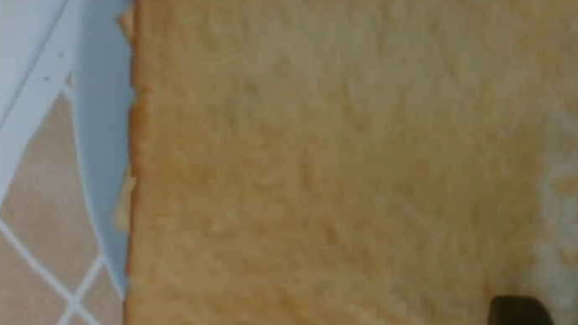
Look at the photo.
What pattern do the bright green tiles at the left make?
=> The tiles are brownish-pink, not green; pale lines cross between them.
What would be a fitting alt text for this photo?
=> A close-up of a golden-brown slice of bread on a pale plate, with a tiled surface at the left.
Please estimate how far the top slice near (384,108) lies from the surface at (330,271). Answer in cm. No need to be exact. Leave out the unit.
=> 3
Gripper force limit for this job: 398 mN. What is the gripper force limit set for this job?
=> The gripper force limit is 398 mN.
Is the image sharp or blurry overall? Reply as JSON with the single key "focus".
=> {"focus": "blurry"}
